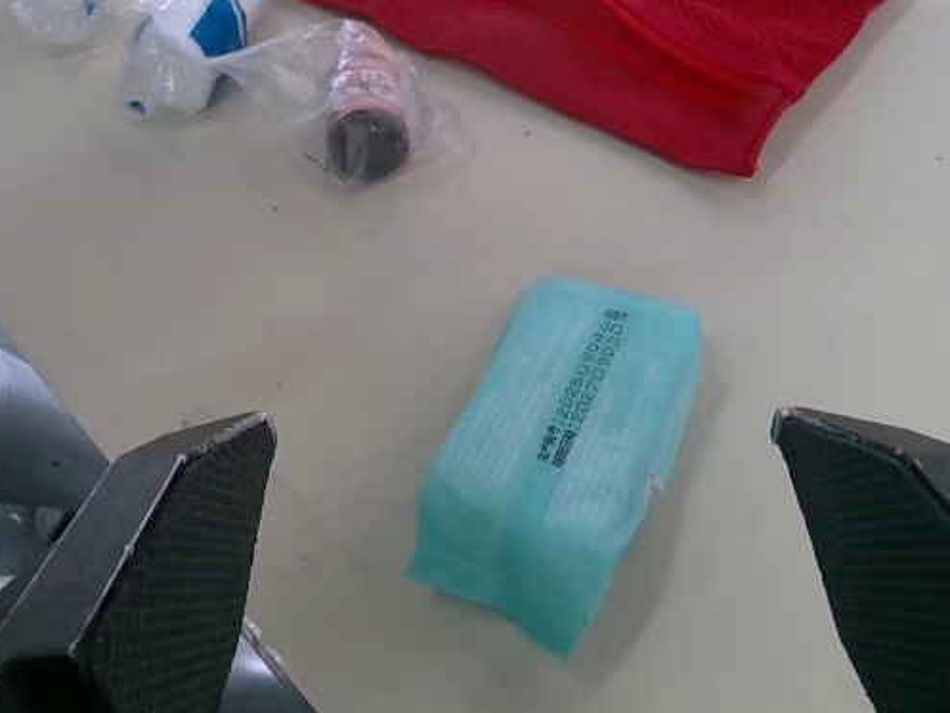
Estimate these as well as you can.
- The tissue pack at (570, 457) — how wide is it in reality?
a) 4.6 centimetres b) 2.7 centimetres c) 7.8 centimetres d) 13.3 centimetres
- a
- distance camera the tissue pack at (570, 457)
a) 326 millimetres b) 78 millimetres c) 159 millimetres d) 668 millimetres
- c
